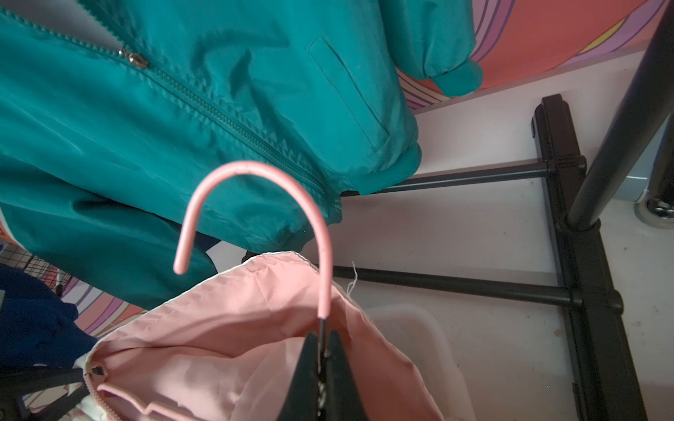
Out of the point at [436, 251] and the point at [170, 166], the one further from the camera is the point at [436, 251].
From the lens, the point at [467, 317] is about 12 inches away.
The camera is separated from the point at [521, 146] by 15 inches.
The depth at the point at [107, 257] is 12 inches.
The depth at the point at [169, 247] is 13 inches.
Along the camera's viewing axis, the point at [308, 184] is 12 inches out.
